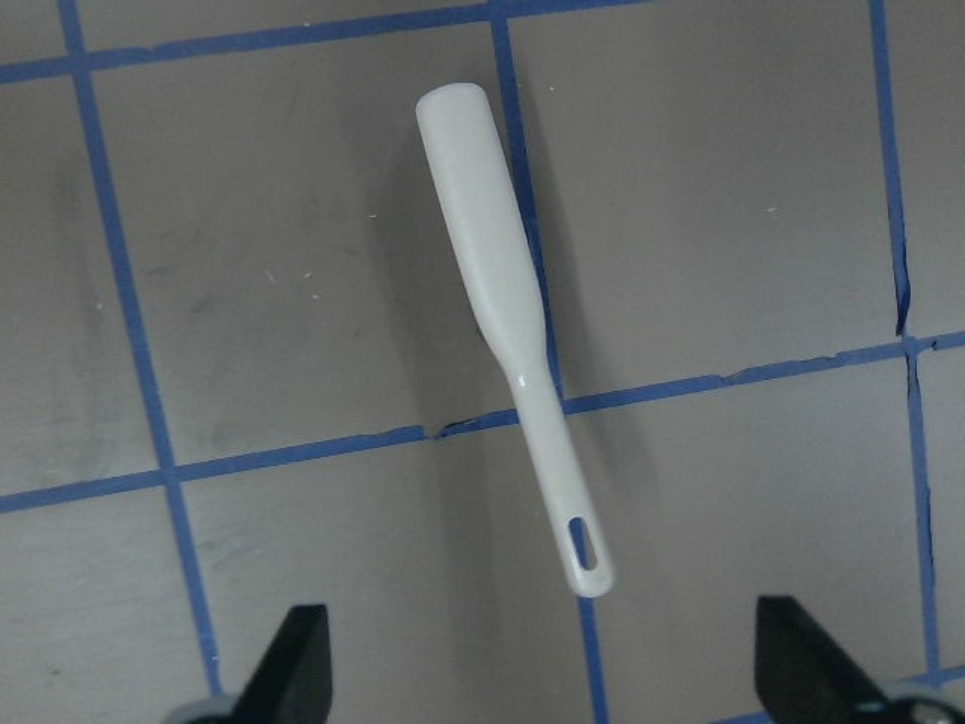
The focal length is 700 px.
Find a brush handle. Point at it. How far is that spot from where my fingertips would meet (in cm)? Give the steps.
Where the fingertips would meet: at (537, 616), depth ~ 16.0 cm
Brush handle: at (474, 187), depth ~ 36.4 cm
Forward = object depth - fingertip depth = 36.4 - 16.0 = 20.4 cm
Right of the fingertips ~ -1.8 cm
Down from the fingertips ~ -15.0 cm
Distance = sqrt(forward**2 + right**2 + down**2) = sqrt(20.4**2 + (-1.8)**2 + (-15.0)**2) = 25.4 cm
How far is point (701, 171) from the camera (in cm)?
42.8
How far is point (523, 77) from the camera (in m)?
0.410
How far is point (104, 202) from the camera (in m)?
0.395
